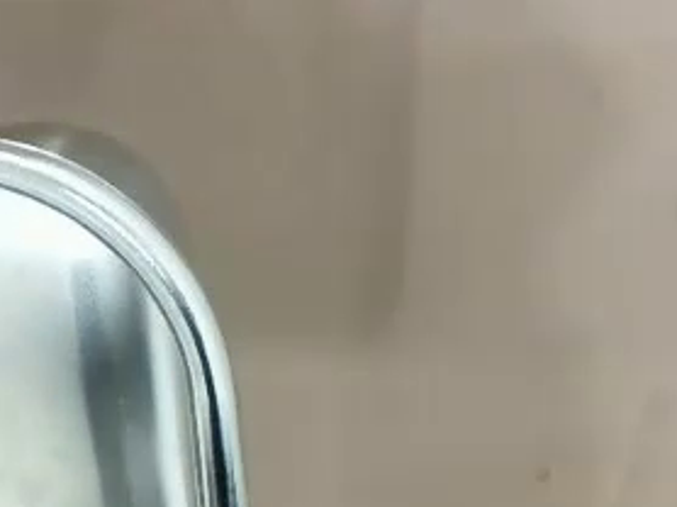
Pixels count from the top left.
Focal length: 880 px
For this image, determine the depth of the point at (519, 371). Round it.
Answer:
28 cm.
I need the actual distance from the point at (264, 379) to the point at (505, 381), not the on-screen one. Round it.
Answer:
8 cm.
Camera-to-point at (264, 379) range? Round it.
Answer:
27 cm.
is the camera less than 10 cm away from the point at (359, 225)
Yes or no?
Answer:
No.
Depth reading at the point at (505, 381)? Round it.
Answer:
28 cm.
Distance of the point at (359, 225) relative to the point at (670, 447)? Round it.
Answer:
13 cm.
